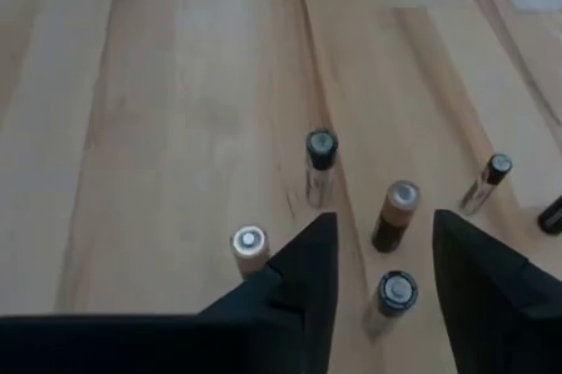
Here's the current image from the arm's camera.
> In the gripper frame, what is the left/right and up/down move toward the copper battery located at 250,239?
Move 4.2 cm left and 2.4 cm down.
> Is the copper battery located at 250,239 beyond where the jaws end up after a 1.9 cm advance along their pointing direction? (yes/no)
Yes
